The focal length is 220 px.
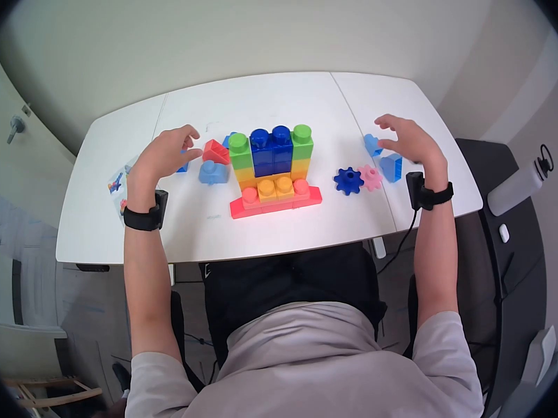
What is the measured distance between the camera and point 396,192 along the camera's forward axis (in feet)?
1.551

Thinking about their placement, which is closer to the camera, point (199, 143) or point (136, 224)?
point (136, 224)

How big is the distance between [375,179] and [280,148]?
0.900 ft

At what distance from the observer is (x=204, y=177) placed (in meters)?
0.454

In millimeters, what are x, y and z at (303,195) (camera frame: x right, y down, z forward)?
(48, -25, 413)

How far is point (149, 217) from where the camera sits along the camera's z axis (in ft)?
0.934

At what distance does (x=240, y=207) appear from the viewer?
0.435m

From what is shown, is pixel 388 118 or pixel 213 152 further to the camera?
pixel 213 152

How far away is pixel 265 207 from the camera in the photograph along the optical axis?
16.79 inches

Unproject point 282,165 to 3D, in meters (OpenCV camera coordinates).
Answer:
(0.006, -0.072, 0.356)

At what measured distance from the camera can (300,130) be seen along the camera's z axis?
30.0cm

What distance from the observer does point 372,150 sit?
0.508m

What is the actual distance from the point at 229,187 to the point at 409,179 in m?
0.387

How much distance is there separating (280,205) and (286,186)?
64mm

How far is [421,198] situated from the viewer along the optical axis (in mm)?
315

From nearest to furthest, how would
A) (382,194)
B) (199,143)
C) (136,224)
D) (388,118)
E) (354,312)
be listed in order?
(136,224)
(388,118)
(354,312)
(382,194)
(199,143)

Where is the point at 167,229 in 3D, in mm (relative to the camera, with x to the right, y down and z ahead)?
(-251, 47, 436)

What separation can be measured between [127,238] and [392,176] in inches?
22.71

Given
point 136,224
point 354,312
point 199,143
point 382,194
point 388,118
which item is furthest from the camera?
point 199,143

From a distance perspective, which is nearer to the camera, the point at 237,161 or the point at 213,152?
the point at 237,161

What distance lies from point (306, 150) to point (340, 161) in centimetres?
20.4

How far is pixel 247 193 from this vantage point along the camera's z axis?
1.299ft

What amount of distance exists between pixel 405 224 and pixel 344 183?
0.183 meters
